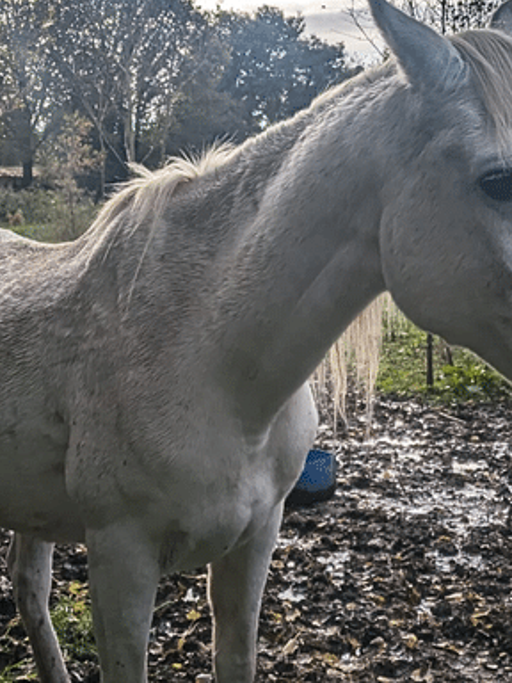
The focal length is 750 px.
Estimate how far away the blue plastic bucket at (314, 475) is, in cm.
466.4
